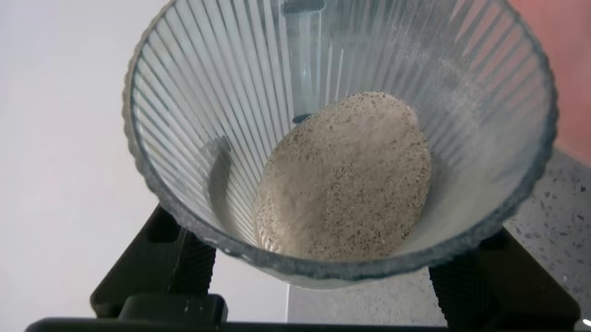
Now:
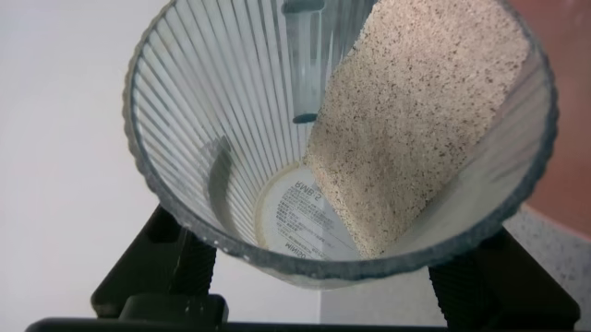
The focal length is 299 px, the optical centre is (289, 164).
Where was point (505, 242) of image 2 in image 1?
on the gripper
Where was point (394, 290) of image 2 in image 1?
[378, 305]
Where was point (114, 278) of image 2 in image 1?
on the gripper
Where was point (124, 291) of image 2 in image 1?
on the gripper
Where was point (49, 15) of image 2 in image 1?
out of view
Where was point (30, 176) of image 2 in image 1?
out of view
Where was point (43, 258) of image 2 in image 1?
out of view
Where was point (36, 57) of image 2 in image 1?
out of view
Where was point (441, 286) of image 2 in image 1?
on the gripper
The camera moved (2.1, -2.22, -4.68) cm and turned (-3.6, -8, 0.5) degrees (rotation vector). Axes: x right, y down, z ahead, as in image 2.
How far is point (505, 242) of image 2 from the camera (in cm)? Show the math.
Match in image 1: it moves with the camera, so can't triangulate
Depth by eye: about 7.8 cm
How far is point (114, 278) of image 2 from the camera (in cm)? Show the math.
Match in image 1: it moves with the camera, so can't triangulate
Depth by eye: about 6.9 cm
